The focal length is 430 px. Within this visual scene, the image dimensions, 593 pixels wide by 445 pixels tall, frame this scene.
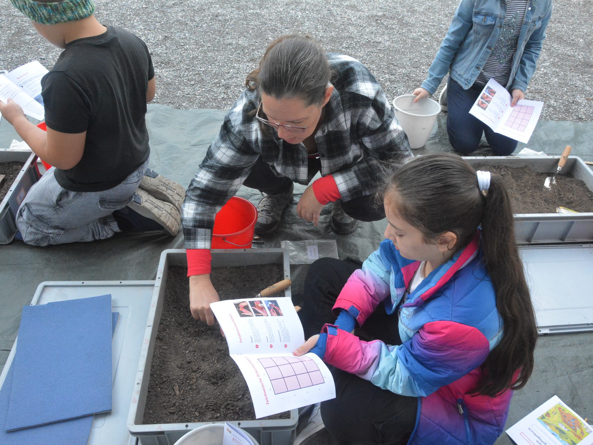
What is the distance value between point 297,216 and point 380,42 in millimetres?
2389

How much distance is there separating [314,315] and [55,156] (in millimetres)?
1071

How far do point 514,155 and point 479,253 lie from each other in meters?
1.75

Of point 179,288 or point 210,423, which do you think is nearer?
point 210,423

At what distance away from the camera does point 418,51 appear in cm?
376

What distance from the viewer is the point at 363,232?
215 cm

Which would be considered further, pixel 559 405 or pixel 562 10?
pixel 562 10

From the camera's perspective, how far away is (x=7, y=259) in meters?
1.89

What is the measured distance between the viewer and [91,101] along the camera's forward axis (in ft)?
4.71

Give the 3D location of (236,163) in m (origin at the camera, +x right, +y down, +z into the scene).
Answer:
(-0.22, -0.21, 1.57)

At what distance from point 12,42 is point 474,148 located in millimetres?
3496

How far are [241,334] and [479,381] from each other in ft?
2.19

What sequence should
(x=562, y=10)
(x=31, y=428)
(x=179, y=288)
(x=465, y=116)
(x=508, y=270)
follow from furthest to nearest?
(x=562, y=10) → (x=465, y=116) → (x=179, y=288) → (x=31, y=428) → (x=508, y=270)

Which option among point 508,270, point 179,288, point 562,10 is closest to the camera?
point 508,270

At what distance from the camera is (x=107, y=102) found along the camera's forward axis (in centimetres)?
150

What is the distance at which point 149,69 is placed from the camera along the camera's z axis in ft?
5.85

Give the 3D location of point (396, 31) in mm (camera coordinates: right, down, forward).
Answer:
(930, -1781, 4035)

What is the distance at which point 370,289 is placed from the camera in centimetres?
144

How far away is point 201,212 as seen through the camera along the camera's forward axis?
59.9 inches

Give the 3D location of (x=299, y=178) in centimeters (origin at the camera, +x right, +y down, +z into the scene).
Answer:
(1, -17, 171)

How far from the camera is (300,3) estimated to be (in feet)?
14.2

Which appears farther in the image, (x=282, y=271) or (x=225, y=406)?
(x=282, y=271)

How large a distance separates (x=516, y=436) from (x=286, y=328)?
86 cm
